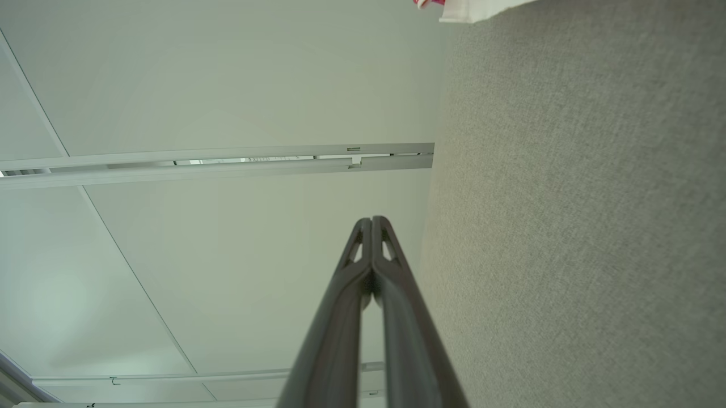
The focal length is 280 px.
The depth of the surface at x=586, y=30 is 157 mm.
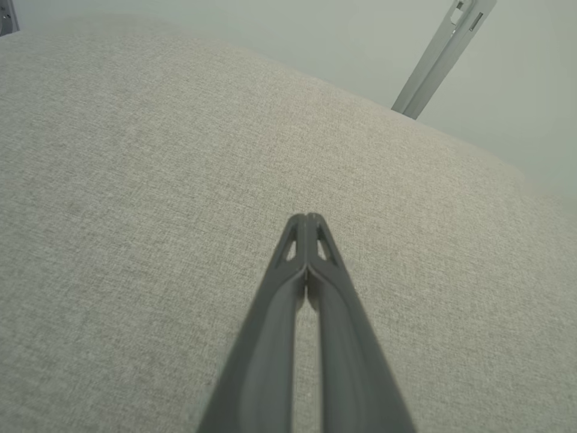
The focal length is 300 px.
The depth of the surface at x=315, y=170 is 238 mm.
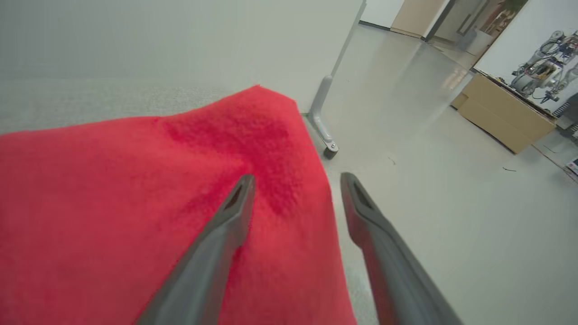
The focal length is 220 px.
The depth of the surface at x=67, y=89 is 226 mm.
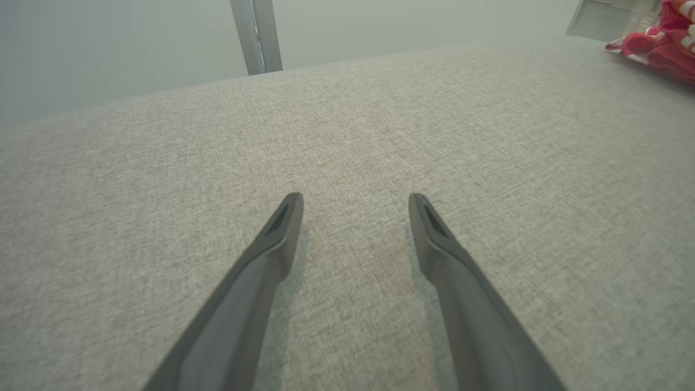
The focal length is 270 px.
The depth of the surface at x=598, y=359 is 79 mm.
